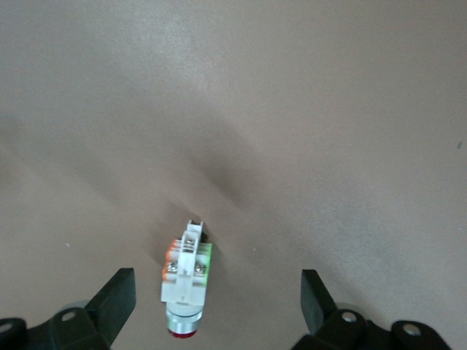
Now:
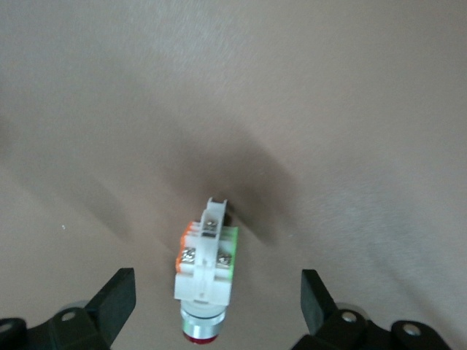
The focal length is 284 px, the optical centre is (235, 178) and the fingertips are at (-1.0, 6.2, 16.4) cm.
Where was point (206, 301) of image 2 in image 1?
[186, 302]
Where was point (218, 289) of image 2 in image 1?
[196, 293]
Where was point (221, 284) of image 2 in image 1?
[198, 289]
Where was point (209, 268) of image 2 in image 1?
[188, 276]
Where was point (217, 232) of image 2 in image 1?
[195, 248]
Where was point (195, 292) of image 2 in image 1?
[177, 295]
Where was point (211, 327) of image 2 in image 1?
[191, 323]
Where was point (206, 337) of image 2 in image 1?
[187, 332]
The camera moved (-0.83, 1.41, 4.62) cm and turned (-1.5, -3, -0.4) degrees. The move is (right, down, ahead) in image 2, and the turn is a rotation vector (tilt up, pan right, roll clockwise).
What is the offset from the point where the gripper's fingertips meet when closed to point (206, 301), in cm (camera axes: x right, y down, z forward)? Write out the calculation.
Same point in image 1: (186, 302)
Lens distortion: small
Corrected for the turn = (186, 302) rotated by (1.5, 3, 0.4) degrees = (201, 292)
Disparity in y = 292 − 301 = -9 px, too small to triangulate
Estimated depth ≈ 15.6 cm
Right of the camera = (x − centre x) × depth / focal length = (206 − 235) × 15.6 / 284 = -1.6 cm
Down from the camera = (y − centre y) × depth / focal length = (301 − 178) × 15.6 / 284 = 6.8 cm
Offset = (right, down, depth) − fingertips = (-1.6, 6.8, 15.6) − (-1.0, 6.2, 16.4) = (-0.6, 0.6, -0.8) cm
Between the fingers? yes
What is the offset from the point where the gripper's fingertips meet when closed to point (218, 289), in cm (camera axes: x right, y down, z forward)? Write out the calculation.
Same point in image 1: (196, 293)
Lens distortion: small
Corrected for the turn = (196, 293) rotated by (1.5, 3, 0.4) degrees = (211, 284)
Disparity in x = 211 − 218 = -7 px, too small to triangulate
Estimated depth ≈ 15.0 cm
Right of the camera = (x − centre x) × depth / focal length = (218 − 235) × 15.0 / 284 = -0.9 cm
Down from the camera = (y − centre y) × depth / focal length = (289 − 178) × 15.0 / 284 = 5.9 cm
Offset = (right, down, depth) − fingertips = (-0.9, 5.9, 15.0) − (-1.0, 6.2, 16.4) = (0.1, -0.3, -1.4) cm
Between the fingers? yes
